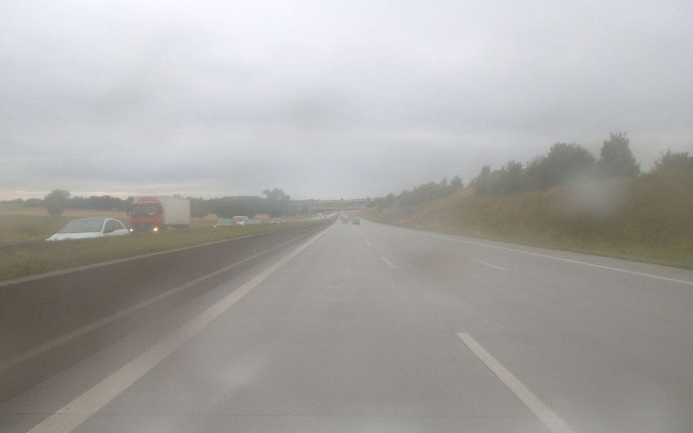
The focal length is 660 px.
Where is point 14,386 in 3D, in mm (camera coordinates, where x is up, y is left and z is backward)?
(-1359, 2774, -5560)

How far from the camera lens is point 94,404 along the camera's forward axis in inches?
210

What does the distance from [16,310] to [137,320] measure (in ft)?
9.54

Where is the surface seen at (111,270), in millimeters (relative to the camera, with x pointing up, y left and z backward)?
(-630, 2883, -8135)

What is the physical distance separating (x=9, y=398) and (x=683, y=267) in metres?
22.0

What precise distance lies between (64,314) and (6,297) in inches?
42.1

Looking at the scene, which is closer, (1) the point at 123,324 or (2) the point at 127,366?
(2) the point at 127,366

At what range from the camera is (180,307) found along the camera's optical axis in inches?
425

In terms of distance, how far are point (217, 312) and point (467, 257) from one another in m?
16.8

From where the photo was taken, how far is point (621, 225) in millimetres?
40058

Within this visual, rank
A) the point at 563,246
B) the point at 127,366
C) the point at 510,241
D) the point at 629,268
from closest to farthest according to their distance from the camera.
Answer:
the point at 127,366 < the point at 629,268 < the point at 563,246 < the point at 510,241

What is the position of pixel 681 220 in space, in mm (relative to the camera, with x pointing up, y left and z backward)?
(-232, -17418, -33693)

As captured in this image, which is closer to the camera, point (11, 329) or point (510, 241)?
point (11, 329)

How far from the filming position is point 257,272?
18.4m

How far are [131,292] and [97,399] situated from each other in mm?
3487

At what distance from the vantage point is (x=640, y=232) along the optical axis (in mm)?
35198

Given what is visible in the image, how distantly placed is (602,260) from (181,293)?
19136 mm

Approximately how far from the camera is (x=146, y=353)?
7386mm

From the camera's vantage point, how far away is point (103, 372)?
6457 millimetres

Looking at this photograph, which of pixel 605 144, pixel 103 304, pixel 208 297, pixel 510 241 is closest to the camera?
pixel 103 304

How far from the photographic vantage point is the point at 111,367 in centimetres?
665

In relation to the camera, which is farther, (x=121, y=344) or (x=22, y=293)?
(x=121, y=344)

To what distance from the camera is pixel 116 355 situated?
23.8 ft
